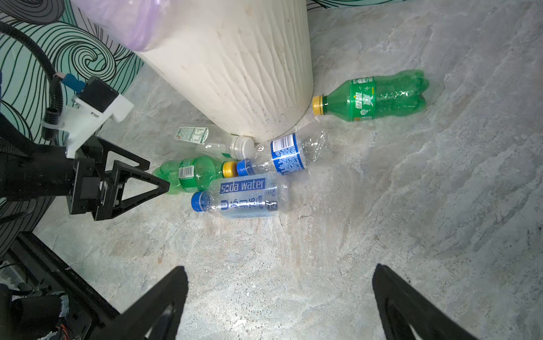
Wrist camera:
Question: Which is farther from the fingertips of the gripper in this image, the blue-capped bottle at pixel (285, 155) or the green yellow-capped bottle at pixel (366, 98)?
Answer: green yellow-capped bottle

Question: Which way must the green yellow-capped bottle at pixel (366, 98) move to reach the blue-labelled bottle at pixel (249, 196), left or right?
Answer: left

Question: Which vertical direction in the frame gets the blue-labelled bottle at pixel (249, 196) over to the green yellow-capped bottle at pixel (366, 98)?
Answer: up

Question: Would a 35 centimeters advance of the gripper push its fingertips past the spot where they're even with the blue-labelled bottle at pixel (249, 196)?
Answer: yes

